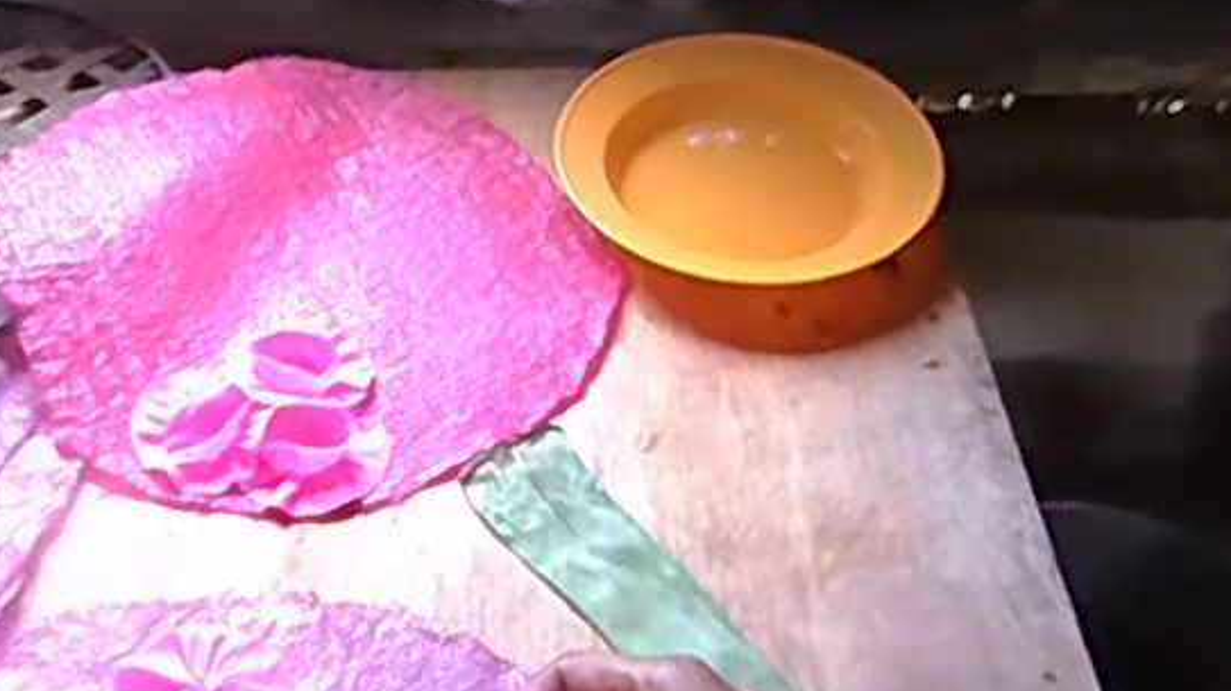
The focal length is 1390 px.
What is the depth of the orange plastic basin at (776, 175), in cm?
81.2
